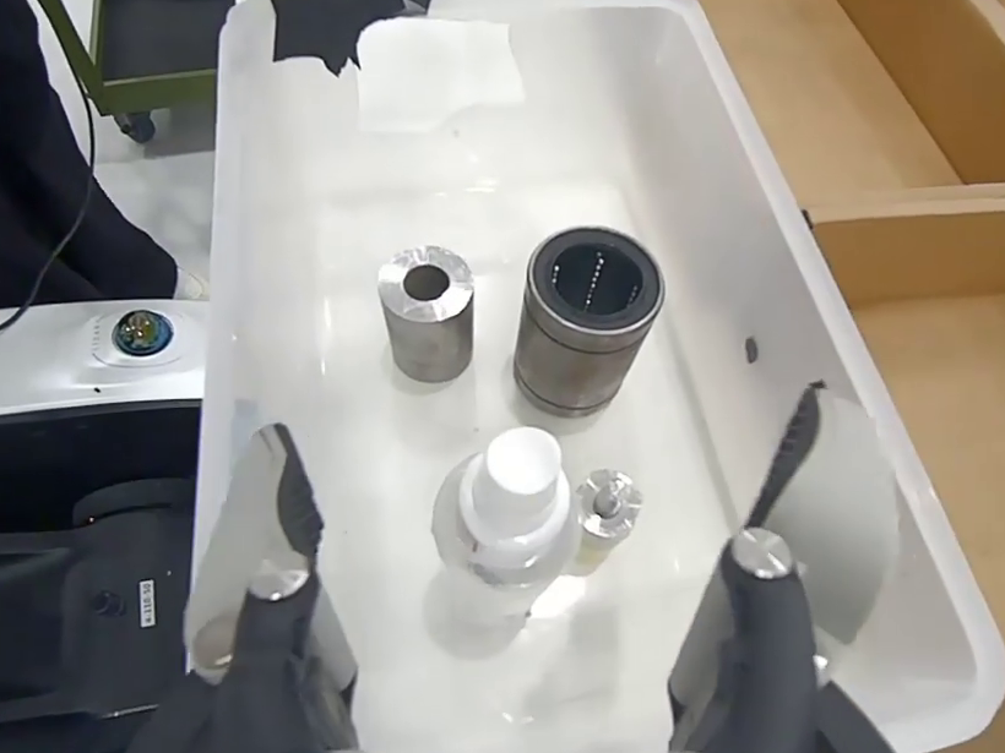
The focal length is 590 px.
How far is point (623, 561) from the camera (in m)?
0.248
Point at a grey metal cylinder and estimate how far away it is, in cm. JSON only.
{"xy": [592, 287], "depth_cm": 24.2}
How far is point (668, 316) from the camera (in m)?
0.298
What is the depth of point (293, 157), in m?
0.283
